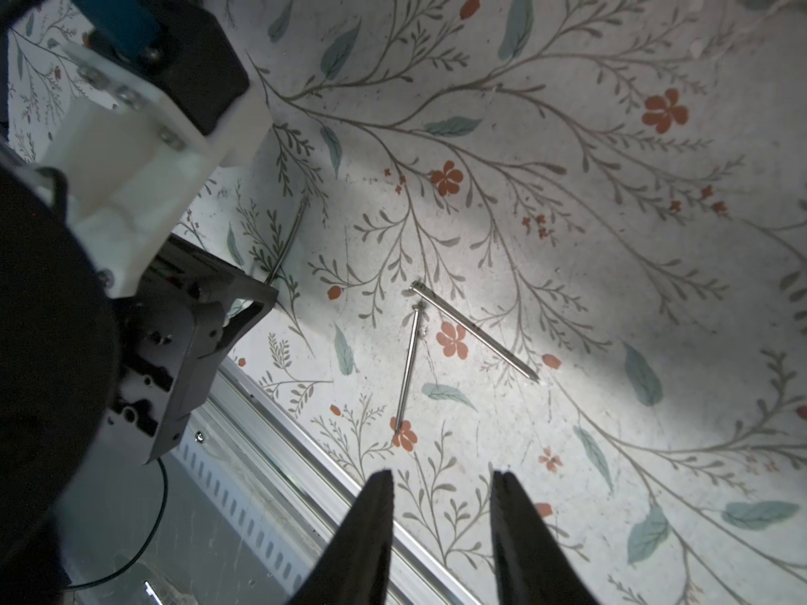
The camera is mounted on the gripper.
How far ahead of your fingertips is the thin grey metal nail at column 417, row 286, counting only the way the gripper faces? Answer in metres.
~0.095 metres.
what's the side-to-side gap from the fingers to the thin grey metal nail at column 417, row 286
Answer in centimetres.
1.6 centimetres to the left.
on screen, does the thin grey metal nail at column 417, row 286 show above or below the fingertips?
Above.
